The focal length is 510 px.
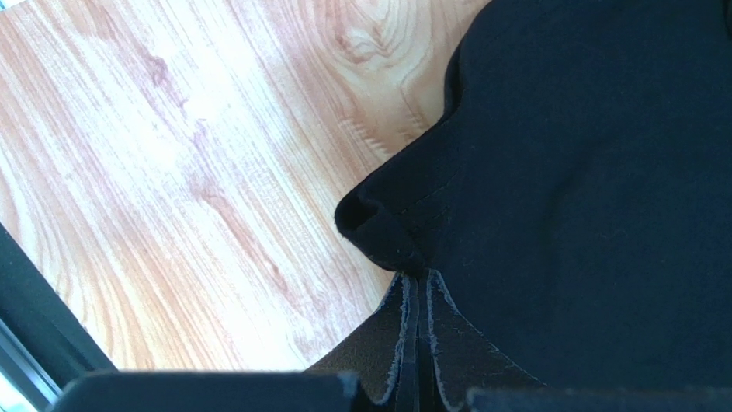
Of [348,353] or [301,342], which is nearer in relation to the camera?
[348,353]

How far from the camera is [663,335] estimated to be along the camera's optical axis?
9.89 inches

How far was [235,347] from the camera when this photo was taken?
0.25 m

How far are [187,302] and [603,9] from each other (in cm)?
23.6

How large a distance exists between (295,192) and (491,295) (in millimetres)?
106

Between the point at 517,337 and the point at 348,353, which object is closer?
the point at 348,353

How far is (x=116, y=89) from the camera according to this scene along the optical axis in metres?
0.22

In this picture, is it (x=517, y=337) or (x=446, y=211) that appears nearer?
(x=446, y=211)

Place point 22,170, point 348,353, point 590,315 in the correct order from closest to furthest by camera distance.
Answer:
point 348,353
point 22,170
point 590,315

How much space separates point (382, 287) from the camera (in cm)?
24.8

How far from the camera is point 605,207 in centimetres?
24.1

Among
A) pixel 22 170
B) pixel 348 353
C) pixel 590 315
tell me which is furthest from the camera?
pixel 590 315

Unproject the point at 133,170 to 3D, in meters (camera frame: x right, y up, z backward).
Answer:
(-0.097, 0.015, -0.225)

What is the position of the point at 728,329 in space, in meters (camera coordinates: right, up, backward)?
(0.199, -0.068, -0.254)

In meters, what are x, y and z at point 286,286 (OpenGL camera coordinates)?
(-0.037, -0.038, -0.243)

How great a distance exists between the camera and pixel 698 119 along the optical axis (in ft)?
0.79

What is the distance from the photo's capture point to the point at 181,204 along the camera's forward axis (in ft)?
0.75

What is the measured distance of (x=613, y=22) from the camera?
0.23m

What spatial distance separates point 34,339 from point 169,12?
0.17 m

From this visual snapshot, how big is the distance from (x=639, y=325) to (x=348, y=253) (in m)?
0.16

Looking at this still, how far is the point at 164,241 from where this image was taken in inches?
9.15

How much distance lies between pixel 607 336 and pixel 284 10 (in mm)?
221

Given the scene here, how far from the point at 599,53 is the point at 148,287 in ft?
0.77
